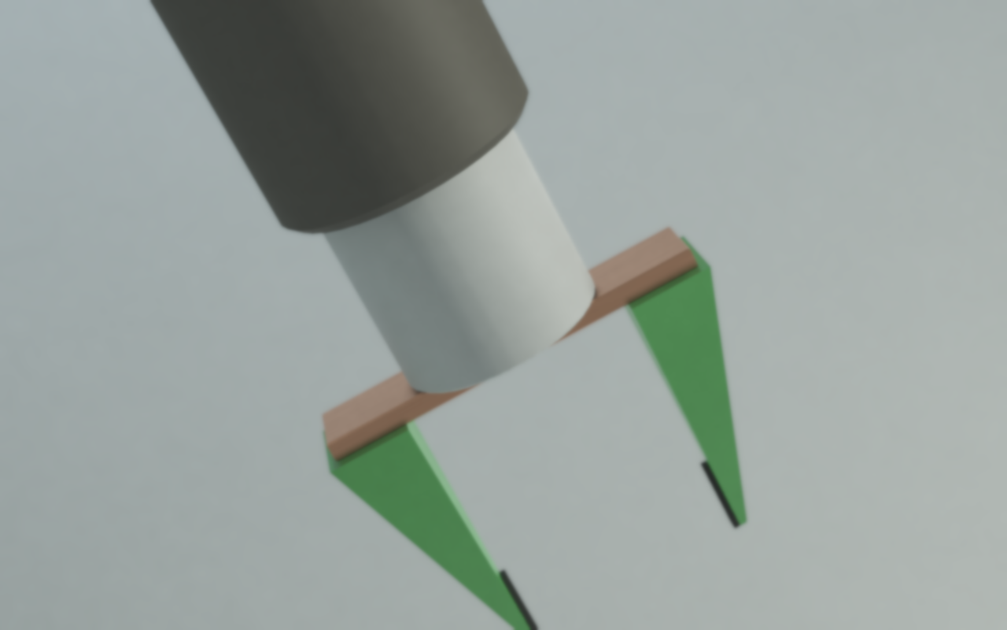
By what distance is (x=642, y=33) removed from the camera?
1189 mm

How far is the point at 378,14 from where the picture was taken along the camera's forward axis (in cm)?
44.8

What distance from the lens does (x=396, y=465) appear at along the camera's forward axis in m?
0.507

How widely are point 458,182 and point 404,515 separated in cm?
9.8

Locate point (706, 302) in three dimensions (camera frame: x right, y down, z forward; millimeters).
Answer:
(54, -3, 506)

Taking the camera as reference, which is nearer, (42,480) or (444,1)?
(444,1)

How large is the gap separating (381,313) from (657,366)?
8.4cm

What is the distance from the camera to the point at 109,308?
3.420 feet

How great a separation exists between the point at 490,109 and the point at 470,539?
0.411 ft

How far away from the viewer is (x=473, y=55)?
0.465m

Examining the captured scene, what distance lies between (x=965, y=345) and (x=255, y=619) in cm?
40.8

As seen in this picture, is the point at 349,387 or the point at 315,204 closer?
the point at 315,204

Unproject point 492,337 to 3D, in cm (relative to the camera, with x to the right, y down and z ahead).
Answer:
(-0.3, 0.6, 48.4)

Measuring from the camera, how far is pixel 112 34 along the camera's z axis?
118.5 cm

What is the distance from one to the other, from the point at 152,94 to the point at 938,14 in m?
0.494

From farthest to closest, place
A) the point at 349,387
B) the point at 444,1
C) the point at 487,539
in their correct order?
the point at 349,387 → the point at 487,539 → the point at 444,1

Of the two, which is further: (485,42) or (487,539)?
(487,539)

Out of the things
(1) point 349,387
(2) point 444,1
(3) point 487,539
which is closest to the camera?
(2) point 444,1

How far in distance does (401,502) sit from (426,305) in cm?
6.1

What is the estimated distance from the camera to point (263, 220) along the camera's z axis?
1.085 m

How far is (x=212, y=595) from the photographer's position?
926mm

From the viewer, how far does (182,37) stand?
46.0 centimetres

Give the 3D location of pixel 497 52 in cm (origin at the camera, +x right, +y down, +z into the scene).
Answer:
(-0.1, -6.6, 47.5)
